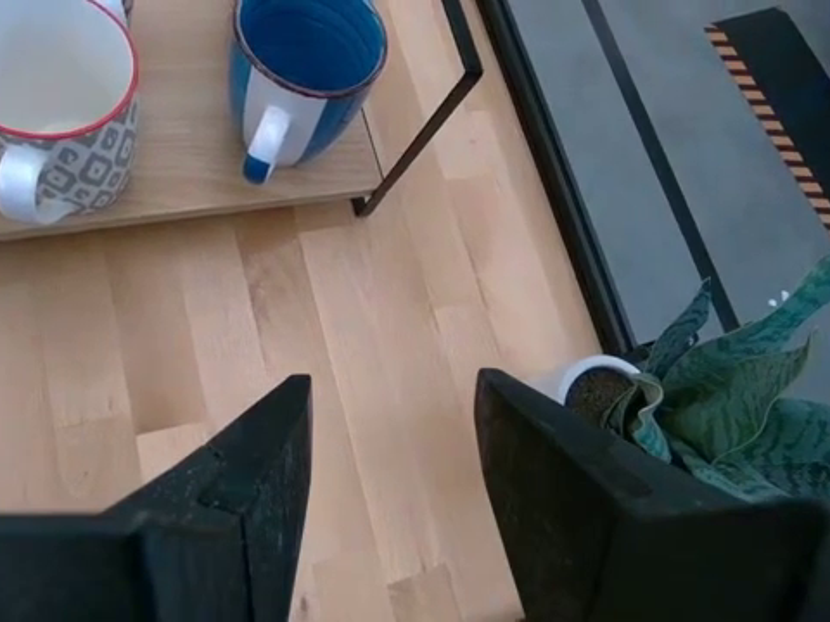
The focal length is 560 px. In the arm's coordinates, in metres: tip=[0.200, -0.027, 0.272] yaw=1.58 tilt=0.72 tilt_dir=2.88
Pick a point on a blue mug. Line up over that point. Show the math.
Blue mug: at (308, 54)
Spot straight below the gripper: (257, 468)
Error right in the picture: about 0.010 m
Error up in the picture: about 0.245 m
Picture right, in the arm's axes = (cos(yaw), sin(yaw)) = (cos(1.58), sin(1.58)) = (-0.009, 1.000)
Picture up, in the arm's axes = (-sin(yaw), cos(yaw)) = (-1.000, -0.009)
Move = error right * picture right + error up * picture up = 0.010 * (-0.009, 1.000) + 0.245 * (-1.000, -0.009) = (-0.245, 0.008) m
New position = tip + move = (0.200, -0.027) + (-0.245, 0.008) = (-0.045, -0.019) m
Distance to move = sqrt((-0.245)^2 + 0.008^2) = 0.245 m
Lined up before moving (within 0.02 m)? 0.245 >= 0.02, so no
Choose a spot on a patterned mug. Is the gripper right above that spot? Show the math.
Patterned mug: at (35, 57)
Spot straight below the gripper: (257, 468)
Error right in the picture: about -0.129 m
Error up in the picture: about 0.182 m
Picture right, in the arm's axes = (cos(yaw), sin(yaw)) = (cos(1.58), sin(1.58)) = (-0.009, 1.000)
Picture up, in the arm's axes = (-sin(yaw), cos(yaw)) = (-1.000, -0.009)
Move = error right * picture right + error up * picture up = -0.129 * (-0.009, 1.000) + 0.182 * (-1.000, -0.009) = (-0.181, -0.131) m
New position = tip + move = (0.200, -0.027) + (-0.181, -0.131) = (0.019, -0.158) m
Distance to move = sqrt((-0.181)^2 + (-0.131)^2) = 0.223 m
Lined up (within 0.02 m)? 0.223 >= 0.02, so no
